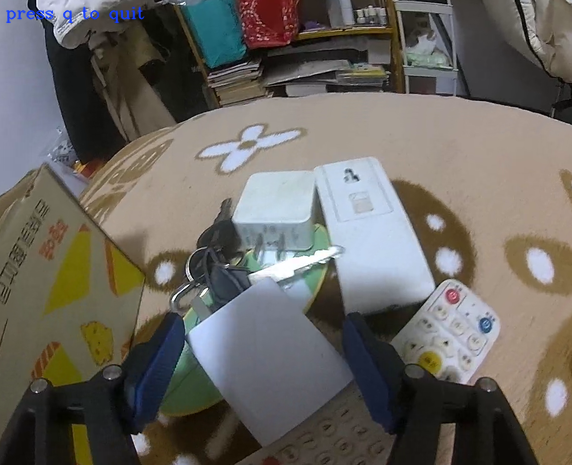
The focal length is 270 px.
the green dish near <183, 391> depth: 0.118 meters
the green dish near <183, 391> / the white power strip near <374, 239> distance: 0.131 meters
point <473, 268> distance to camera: 0.131 meters
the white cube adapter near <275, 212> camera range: 0.154 meters
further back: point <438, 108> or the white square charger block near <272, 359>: point <438, 108>
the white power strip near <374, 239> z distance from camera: 0.144 meters
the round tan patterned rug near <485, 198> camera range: 0.161 meters
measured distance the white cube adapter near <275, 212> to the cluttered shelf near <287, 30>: 0.784 meters
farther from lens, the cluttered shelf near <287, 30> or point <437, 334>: the cluttered shelf near <287, 30>
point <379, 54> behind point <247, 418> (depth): 0.686 meters
